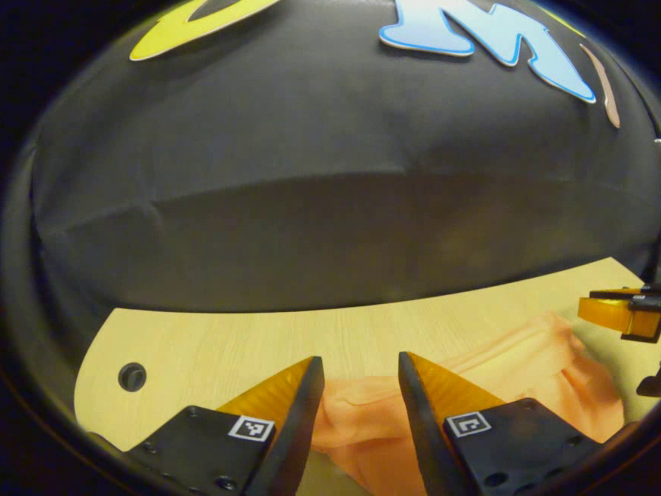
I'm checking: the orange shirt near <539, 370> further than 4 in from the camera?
yep
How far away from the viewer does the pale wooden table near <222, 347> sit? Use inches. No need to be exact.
10 in
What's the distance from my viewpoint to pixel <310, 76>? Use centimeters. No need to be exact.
20 cm
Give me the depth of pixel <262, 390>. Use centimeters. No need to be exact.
10 cm
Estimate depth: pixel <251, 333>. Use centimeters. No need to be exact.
27 cm
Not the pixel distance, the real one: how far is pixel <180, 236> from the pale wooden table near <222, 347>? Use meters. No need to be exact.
0.17 m
